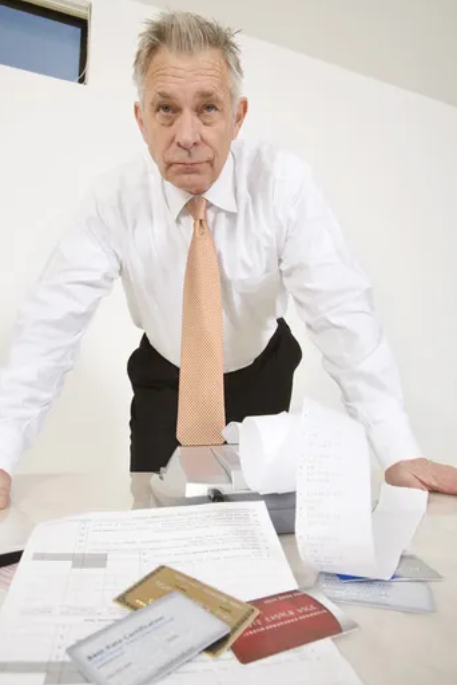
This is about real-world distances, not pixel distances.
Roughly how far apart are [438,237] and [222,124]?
255cm

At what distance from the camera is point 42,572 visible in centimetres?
50

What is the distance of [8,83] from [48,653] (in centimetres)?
213

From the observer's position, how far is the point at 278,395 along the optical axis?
1.54m

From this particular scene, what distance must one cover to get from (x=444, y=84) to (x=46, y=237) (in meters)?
2.45

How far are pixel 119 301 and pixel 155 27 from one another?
1.27 meters

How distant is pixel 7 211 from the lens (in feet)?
6.64

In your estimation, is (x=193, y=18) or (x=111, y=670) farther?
(x=193, y=18)

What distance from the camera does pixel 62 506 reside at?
802 millimetres

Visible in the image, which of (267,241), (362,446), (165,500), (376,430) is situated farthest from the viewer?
(267,241)

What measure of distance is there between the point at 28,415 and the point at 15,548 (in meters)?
0.50

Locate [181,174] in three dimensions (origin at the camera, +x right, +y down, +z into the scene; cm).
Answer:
(-10, -36, 114)

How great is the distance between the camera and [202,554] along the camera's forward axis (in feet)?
1.80

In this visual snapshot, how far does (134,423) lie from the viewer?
4.95 feet

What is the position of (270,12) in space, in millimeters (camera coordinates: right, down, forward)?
(189, -1480, 2403)

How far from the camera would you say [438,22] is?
2497mm

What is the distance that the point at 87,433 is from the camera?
2.22m

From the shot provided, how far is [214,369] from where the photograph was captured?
3.51 ft

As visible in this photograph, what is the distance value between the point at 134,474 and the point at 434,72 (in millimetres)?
2939

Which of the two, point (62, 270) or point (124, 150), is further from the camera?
point (124, 150)

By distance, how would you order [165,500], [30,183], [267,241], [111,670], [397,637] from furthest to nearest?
1. [30,183]
2. [267,241]
3. [165,500]
4. [397,637]
5. [111,670]

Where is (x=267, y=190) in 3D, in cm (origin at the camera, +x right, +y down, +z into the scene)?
(9, -34, 120)

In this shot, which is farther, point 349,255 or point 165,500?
point 349,255
